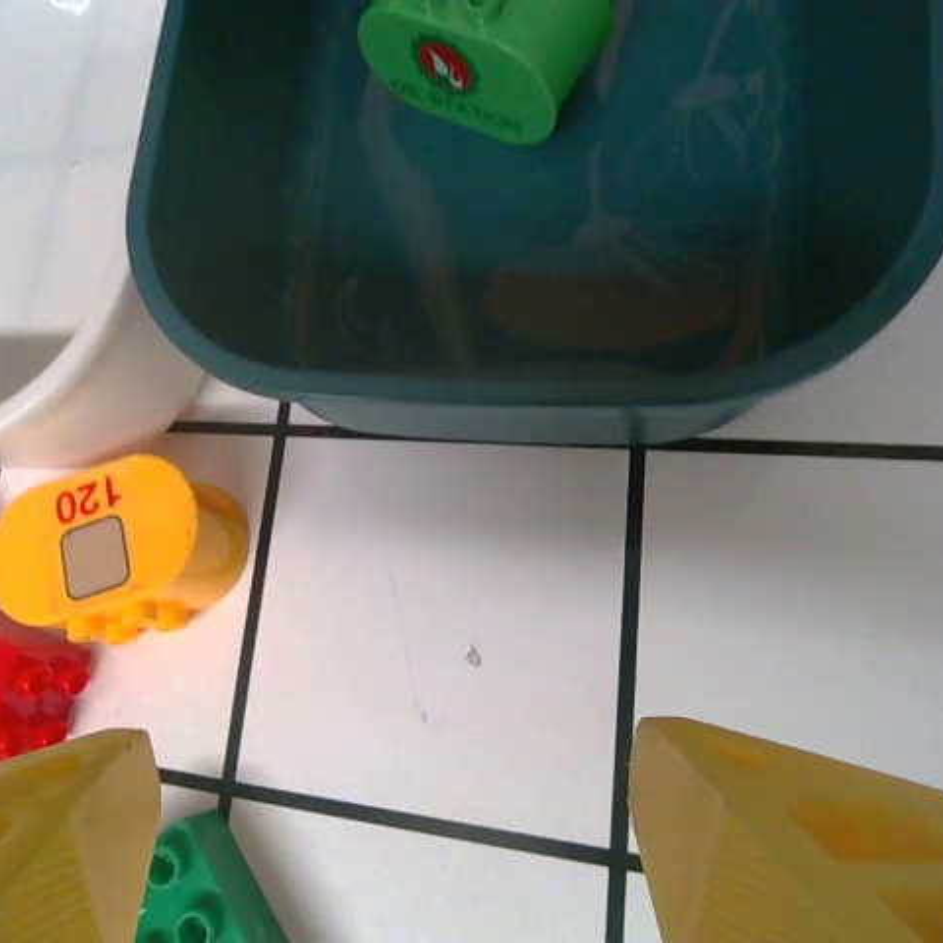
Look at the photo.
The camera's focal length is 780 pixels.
> To set a cup down as far from the teal tray at (737,201) as possible, which side of the image should it go on, left or right?
left
> Which side should I shove the green lego at (205,898) from, right or left, so it slides out of the frame across the more distant side edge?
left
> Would tapping the yellow rounded lego at (118,549) from the left move it closer to the middle of the image?
yes
> Viewing this photo on a small screen that starts at the top and scrolls down, which of the green lego at (205,898) or the yellow rounded lego at (118,549) comes into view first?
the yellow rounded lego
> Which border of the image, left or right, is farther from the teal tray at (737,201)?
left
> Which of the green lego at (205,898) or the yellow rounded lego at (118,549) would a wiper moving downward from the image's top border reach sooner?
the yellow rounded lego
